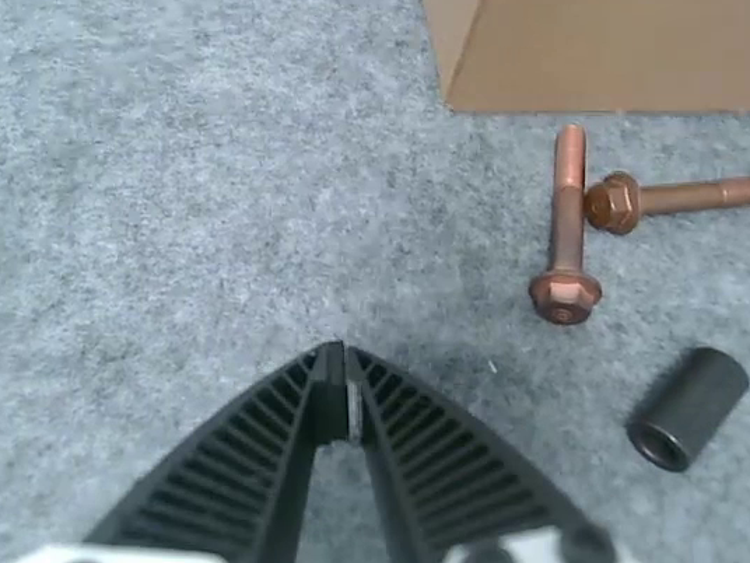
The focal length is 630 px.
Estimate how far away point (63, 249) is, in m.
0.18
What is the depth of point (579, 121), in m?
0.24
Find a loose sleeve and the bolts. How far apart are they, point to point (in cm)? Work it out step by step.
Loose sleeve: pixel (690, 408), depth ≈ 17.3 cm
Bolts: pixel (564, 230), depth ≈ 20.1 cm
Offset across the image ≈ 5.6 cm
Depth offset = 20.1 - 17.3 = 2.8 cm
Total distance = √(offset across the image² + depth offset²) = √(5.6² + 2.8²) = 6.3 cm
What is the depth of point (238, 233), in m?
0.19
